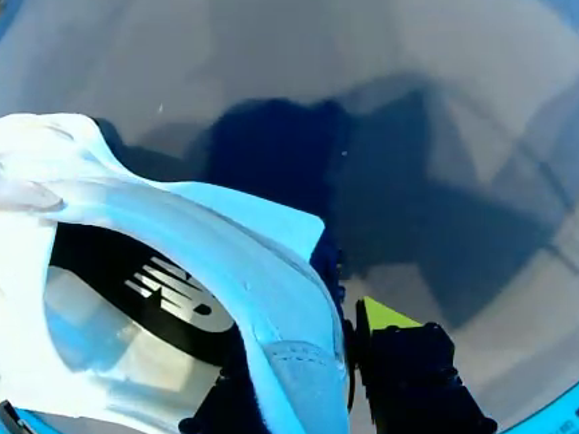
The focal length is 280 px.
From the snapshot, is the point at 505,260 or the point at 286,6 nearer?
the point at 286,6

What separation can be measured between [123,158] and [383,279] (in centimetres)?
18.5

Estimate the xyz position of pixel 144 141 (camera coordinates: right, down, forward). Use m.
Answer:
(-0.095, -0.045, 0.160)

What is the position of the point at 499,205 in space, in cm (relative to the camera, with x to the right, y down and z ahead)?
(14.3, -0.5, 15.7)

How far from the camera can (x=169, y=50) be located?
0.149 m

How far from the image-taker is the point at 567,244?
15.9cm

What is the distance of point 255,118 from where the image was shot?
0.155m

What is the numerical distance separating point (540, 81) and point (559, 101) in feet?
0.092

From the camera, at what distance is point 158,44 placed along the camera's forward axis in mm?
149

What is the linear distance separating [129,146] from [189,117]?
4.8 centimetres

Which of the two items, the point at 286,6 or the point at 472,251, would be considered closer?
the point at 286,6

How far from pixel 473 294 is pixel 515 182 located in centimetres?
8.7

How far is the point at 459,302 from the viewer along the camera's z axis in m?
0.170

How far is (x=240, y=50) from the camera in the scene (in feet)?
0.485

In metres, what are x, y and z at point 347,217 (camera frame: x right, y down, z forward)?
(0.034, 0.001, 0.162)

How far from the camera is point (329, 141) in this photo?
6.11 inches

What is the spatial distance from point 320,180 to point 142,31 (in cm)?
16.3

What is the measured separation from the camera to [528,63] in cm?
13.5

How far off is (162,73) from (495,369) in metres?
0.356

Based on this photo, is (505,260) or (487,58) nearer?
(487,58)

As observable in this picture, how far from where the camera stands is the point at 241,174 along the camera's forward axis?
0.161m
